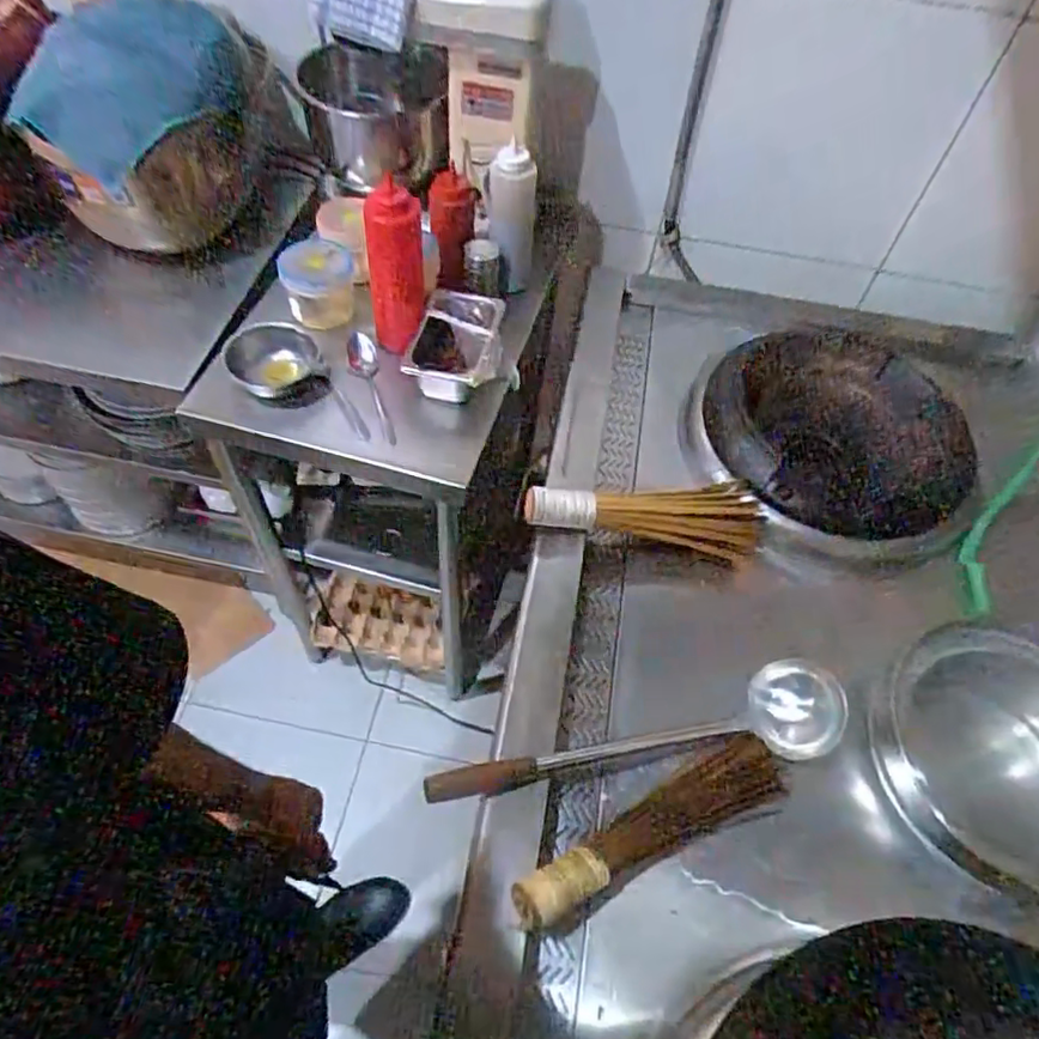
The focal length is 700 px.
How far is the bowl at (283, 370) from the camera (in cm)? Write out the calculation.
Opposite edges: (225, 365), (325, 365)
Actual size parallel to the image plane ≈ 13.6 cm
Size in the image = 325 - 225 = 100 px
Depth = focal length × actual size / size in the image = 700 × 13.6 / 100 = 95.2 cm
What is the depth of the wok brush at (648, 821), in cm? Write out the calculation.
Opposite edges: (514, 907), (776, 755)
Actual size parallel to the image plane ≈ 31.3 cm
Size in the image = √((776 - 514)² + (907 - 755)²) = 303 px
Depth = focal length × actual size / size in the image = 700 × 31.3 / 303 = 72.3 cm
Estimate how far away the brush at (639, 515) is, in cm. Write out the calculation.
Opposite edges: (527, 489), (760, 533)
Actual size parallel to the image plane ≈ 31.0 cm
Size in the image = √((760 - 527)² + (533 - 489)²) = 237 px
Depth = focal length × actual size / size in the image = 700 × 31.0 / 237 = 91.6 cm
